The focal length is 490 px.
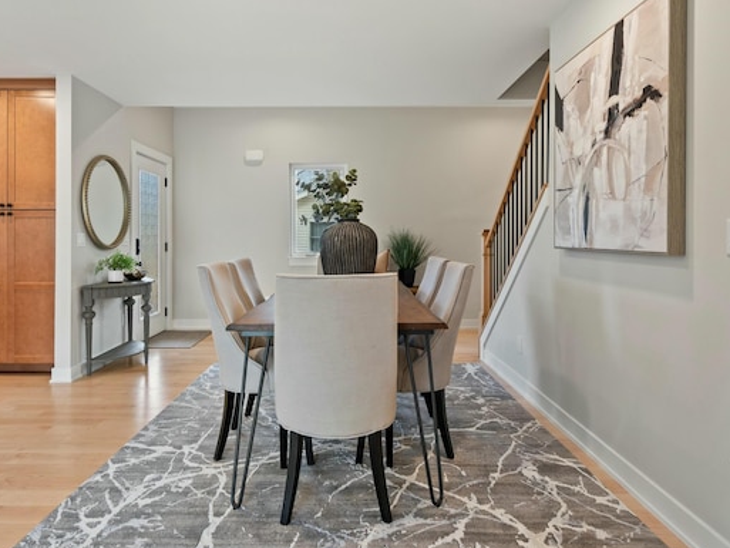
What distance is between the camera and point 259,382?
2361mm

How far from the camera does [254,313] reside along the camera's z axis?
234 centimetres

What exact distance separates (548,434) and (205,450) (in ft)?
6.28

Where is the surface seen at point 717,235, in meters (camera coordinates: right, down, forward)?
(1.19, -0.13, 1.71)

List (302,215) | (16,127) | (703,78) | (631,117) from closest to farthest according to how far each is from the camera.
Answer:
1. (703,78)
2. (631,117)
3. (16,127)
4. (302,215)

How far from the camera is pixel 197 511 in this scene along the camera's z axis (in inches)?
80.1

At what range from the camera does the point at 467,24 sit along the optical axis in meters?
2.94

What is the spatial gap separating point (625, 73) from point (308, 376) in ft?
6.05

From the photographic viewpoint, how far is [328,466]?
247 cm

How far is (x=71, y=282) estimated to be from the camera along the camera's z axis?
3813 millimetres

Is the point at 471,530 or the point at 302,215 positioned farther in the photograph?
the point at 302,215

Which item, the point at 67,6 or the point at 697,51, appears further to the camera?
the point at 67,6

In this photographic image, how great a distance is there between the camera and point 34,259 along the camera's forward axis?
388 cm

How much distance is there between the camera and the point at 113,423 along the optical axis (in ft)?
9.90

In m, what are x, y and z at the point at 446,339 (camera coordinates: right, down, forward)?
(0.41, 0.33, 2.53)

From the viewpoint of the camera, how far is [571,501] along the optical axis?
2160 millimetres

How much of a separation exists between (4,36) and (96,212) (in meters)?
1.52

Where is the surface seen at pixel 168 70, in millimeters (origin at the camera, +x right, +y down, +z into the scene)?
(-1542, -1594, 3680)

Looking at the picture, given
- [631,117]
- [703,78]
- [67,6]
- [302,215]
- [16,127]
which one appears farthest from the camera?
[302,215]

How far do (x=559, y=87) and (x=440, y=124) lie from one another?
3.31m

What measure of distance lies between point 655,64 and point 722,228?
0.70m

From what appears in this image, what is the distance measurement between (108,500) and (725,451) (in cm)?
237

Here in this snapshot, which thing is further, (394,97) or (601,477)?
(394,97)
